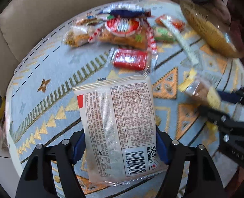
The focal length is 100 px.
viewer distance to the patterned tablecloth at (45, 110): 157 mm.
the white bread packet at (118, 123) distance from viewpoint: 100 mm.
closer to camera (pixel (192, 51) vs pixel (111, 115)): Pixel (111, 115).
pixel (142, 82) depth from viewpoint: 111 mm.
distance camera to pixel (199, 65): 178 mm.
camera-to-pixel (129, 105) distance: 105 mm.
